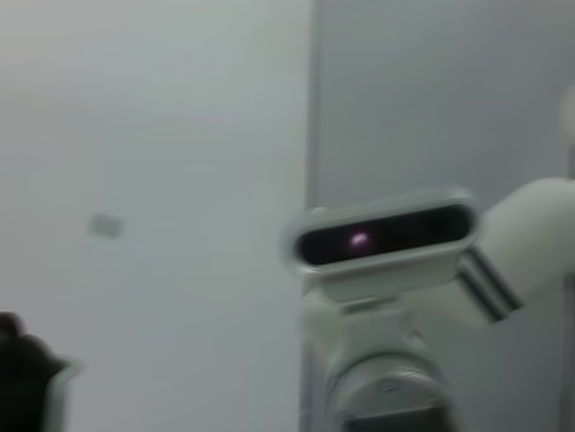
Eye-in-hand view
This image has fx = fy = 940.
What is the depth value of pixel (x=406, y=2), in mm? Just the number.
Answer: 1038
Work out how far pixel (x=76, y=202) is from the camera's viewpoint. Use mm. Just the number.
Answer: 870
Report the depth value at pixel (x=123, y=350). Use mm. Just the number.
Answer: 880
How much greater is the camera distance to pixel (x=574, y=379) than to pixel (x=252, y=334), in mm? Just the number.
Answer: 218
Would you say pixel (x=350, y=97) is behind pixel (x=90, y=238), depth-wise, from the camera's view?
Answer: yes
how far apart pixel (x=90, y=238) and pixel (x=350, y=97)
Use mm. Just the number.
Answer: 339
